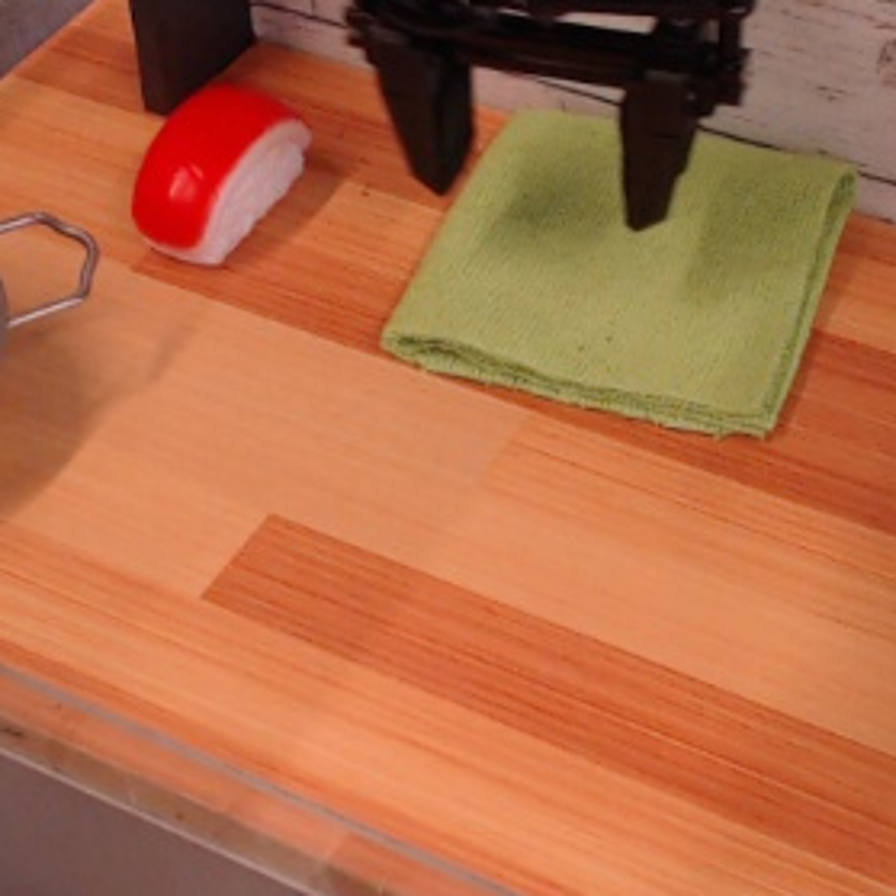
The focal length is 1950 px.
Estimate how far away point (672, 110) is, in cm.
45.9
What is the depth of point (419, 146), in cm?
49.4
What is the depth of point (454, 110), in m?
0.504
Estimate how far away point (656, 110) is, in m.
0.460
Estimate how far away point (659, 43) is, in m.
0.456
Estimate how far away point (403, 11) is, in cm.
47.0
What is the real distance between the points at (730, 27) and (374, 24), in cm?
8.6
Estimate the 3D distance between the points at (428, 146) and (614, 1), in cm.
6.9
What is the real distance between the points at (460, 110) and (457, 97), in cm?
0.6
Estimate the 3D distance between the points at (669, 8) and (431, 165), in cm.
8.3
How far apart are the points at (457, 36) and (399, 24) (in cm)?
1.5
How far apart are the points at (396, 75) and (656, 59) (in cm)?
6.6
